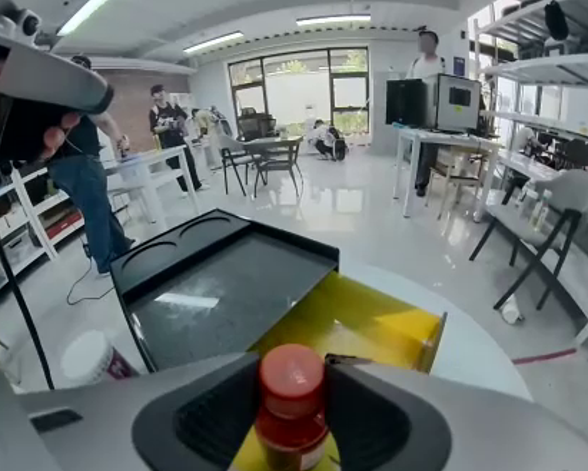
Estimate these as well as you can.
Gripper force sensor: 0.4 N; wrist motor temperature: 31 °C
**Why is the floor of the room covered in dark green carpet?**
It isn't; the floor is shiny and pale.

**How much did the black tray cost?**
The photo doesn't show what the tray cost, so I can't tell.

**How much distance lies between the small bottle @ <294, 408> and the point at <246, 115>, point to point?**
5.30 metres

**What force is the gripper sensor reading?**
0.4 N

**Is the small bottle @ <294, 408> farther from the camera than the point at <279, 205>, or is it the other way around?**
the point at <279, 205>

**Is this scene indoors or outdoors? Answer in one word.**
Indoors

